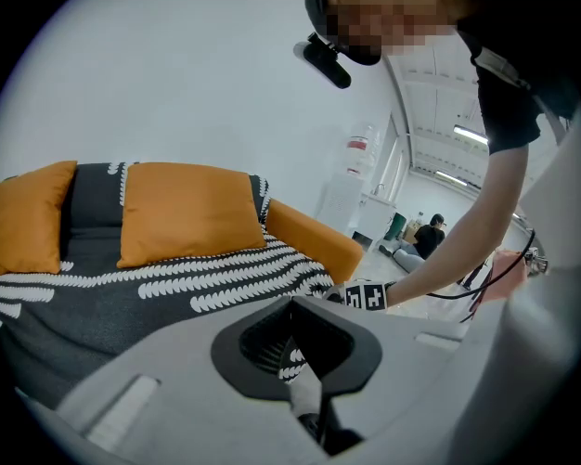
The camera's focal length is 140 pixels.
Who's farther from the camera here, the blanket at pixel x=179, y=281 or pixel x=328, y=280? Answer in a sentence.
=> Pixel x=328, y=280 is more distant.
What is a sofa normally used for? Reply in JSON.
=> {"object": "sofa", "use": "sitting or lounging"}
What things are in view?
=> Sofa, cushions, patterned blanket, people, gripper, ceiling lights
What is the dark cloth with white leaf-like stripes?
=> A blanket or throw
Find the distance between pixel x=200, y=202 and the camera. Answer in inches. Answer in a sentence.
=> The depth is 17.5 inches.
